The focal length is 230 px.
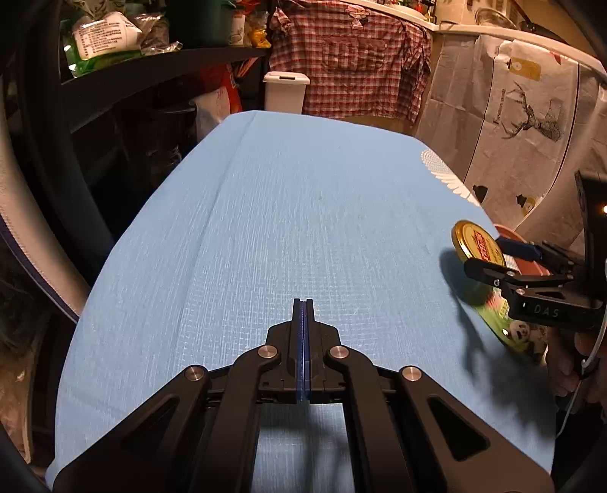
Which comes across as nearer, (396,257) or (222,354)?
(222,354)

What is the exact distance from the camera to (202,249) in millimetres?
179

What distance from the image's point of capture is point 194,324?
0.447ft

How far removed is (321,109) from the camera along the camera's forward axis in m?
1.045

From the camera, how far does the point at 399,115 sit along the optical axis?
103.8cm

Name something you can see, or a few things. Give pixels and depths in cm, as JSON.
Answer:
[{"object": "blue tablecloth", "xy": [284, 227], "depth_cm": 20.9}, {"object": "white lidded bin", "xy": [285, 93], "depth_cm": 82.0}, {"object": "checked shirt", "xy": [353, 60], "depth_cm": 85.4}]

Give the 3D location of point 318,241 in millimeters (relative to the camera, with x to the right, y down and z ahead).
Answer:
(12, -4, 204)

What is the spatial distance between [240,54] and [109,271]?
24.44 inches

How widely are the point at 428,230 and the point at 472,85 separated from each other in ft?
2.549

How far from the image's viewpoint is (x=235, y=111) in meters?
0.714

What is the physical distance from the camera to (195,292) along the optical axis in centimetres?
15.2

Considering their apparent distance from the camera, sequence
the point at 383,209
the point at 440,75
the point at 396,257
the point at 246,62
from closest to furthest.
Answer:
the point at 396,257 < the point at 383,209 < the point at 246,62 < the point at 440,75

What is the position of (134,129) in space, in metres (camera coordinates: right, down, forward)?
(-0.346, -0.241, 0.338)

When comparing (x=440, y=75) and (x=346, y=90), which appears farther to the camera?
(x=346, y=90)

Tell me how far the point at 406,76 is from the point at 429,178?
981mm

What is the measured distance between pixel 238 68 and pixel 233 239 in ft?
2.637

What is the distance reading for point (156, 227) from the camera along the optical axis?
7.32 inches

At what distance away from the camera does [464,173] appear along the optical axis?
64.4cm
